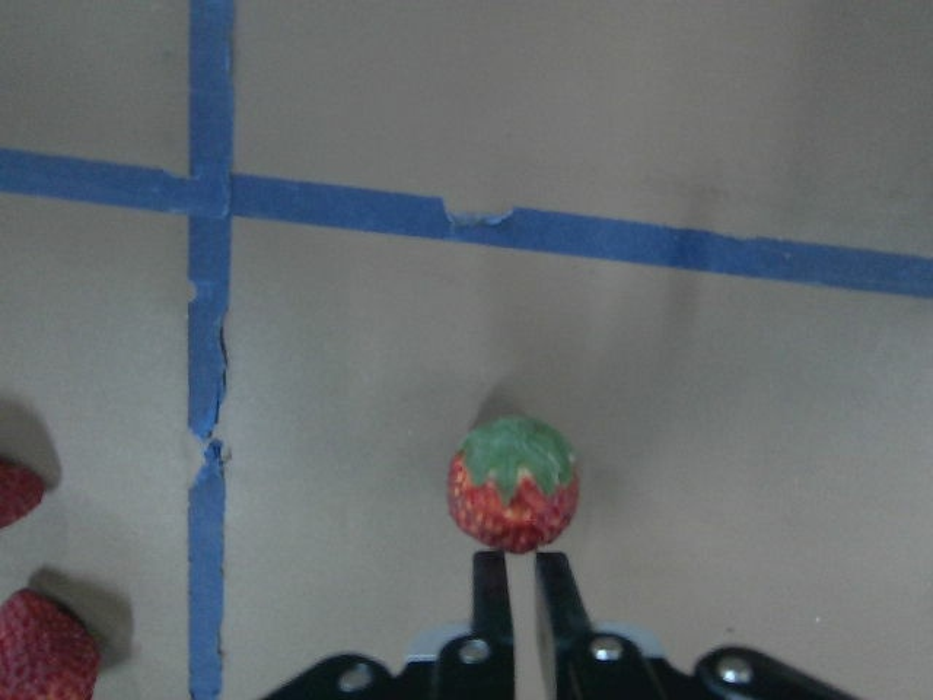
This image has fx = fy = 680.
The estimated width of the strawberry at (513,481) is 3.1 cm.
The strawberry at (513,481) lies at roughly 15.4 cm from the camera.
